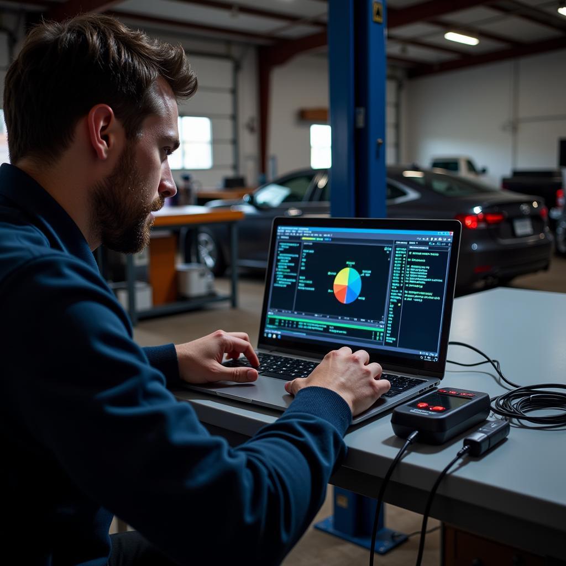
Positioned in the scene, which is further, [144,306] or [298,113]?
[298,113]

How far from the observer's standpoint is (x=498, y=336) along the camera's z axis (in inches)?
62.2

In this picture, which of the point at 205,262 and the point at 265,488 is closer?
the point at 265,488

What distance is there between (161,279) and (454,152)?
39.1 ft

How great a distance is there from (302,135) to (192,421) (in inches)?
551

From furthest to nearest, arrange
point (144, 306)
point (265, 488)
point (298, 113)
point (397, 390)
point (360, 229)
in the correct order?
point (298, 113), point (144, 306), point (360, 229), point (397, 390), point (265, 488)

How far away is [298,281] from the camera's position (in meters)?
1.43

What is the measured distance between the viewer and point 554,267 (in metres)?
8.02

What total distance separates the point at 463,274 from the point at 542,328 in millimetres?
3442

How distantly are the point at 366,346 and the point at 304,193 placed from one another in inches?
209

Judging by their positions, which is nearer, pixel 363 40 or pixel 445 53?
pixel 363 40

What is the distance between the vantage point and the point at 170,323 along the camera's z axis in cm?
552

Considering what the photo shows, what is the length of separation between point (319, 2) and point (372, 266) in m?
10.3

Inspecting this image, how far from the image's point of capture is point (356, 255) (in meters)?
1.35

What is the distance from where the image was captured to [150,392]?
2.36 ft

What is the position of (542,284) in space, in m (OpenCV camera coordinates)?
(2.69, 0.02, 6.72)

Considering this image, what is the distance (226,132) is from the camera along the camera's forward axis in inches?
514

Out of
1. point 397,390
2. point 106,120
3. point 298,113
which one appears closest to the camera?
point 106,120

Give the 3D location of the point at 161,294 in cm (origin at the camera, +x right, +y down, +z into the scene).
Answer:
(-111, 10, 593)

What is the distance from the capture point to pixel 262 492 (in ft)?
2.41

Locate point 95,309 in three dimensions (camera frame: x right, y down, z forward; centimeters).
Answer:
(-21, 3, 71)

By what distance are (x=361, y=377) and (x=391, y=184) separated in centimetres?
502

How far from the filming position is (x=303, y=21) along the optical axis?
1164 centimetres
